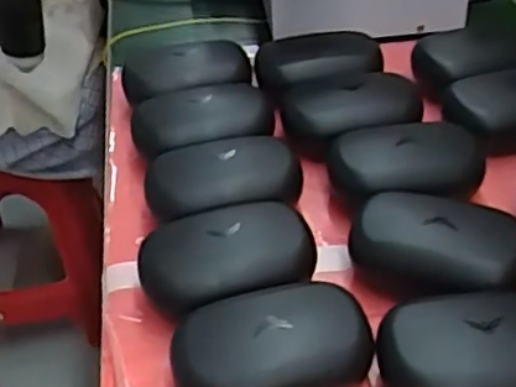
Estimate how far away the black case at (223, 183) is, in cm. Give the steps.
Edge pixels: (144, 188), (300, 165)
True size: about 8.8 cm
Size in the image = sqrt((300 - 144)^2 + (188 - 165)^2) = 158 px
Focal length: about 740 px
Depth = focal length * true size / size in the image = 740 * 8.8 / 158 = 41.2 cm
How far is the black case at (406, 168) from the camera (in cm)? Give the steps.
Edge pixels: (327, 165), (485, 158)
True size: about 8.9 cm
Size in the image = sqrt((485 - 327)^2 + (165 - 158)^2) = 158 px
Depth = focal length * true size / size in the image = 740 * 8.9 / 158 = 41.7 cm
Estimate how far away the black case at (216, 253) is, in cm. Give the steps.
Edge pixels: (139, 280), (311, 231)
True size: about 8.9 cm
Size in the image = sqrt((311 - 139)^2 + (280 - 231)^2) = 179 px
Depth = focal length * true size / size in the image = 740 * 8.9 / 179 = 36.8 cm
